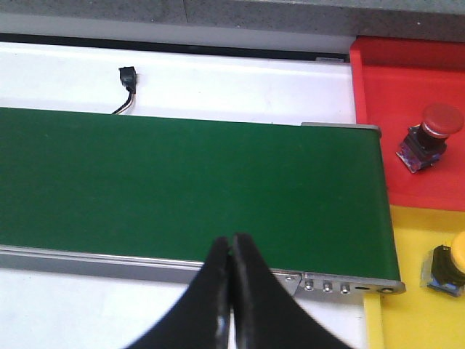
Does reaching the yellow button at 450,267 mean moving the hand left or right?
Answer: Right
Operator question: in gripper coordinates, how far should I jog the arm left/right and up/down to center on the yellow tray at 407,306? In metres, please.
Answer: Right 0.158 metres, then down 0.166 metres
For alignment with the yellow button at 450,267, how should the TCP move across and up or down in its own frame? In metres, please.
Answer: Right 0.181 metres, then down 0.115 metres
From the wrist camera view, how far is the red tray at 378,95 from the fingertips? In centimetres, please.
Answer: Roughly 42.0 centimetres
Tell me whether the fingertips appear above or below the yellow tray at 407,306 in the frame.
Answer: Above
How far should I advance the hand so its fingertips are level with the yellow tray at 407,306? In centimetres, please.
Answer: Roughly 16.8 centimetres
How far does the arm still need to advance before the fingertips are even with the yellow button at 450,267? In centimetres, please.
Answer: Roughly 15.8 centimetres
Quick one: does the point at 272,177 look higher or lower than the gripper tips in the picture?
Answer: Higher
